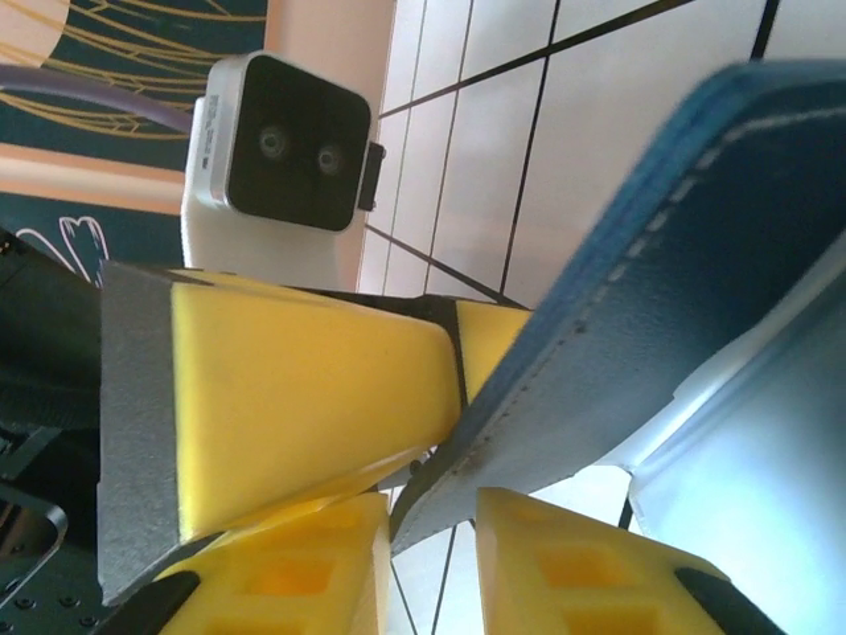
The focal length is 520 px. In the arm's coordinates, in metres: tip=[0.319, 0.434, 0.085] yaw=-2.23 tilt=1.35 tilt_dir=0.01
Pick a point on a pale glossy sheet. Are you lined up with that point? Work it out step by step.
Pale glossy sheet: pixel (740, 451)
Going straight down, the gripper lands at: (434, 516)
Gap right in the image ≈ 0.007 m
Gap up in the image ≈ 0.013 m
Image right, in the arm's axes = (cos(yaw), sin(yaw)) = (cos(-2.23), sin(-2.23)) = (-0.612, -0.790)
Image up, in the arm's axes = (-sin(yaw), cos(yaw)) = (0.790, -0.612)
Move = gap right × image right + gap up × image up = 0.007 × (-0.612, -0.790) + 0.013 × (0.790, -0.612) = (0.006, -0.013) m
Goal = tip + move = (0.319, 0.434) + (0.006, -0.013) = (0.325, 0.421) m
Length of the move = √(0.006² + (-0.013)²) = 0.014 m
Lined up (within 0.02 m)? 0.014 < 0.02, so yes
